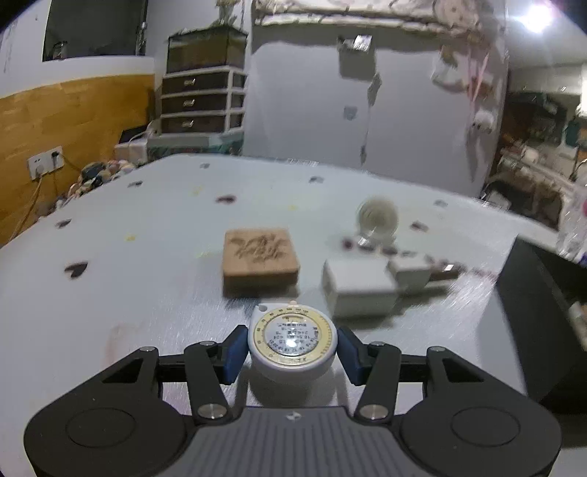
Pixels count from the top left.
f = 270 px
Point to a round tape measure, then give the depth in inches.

(x=292, y=339), 5.1 inches

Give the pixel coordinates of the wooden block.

(x=259, y=259)

